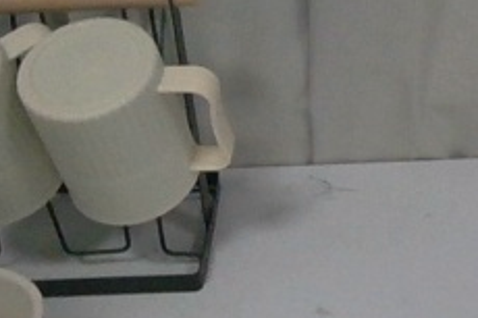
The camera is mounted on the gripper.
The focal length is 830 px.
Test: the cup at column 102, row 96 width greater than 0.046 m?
Yes
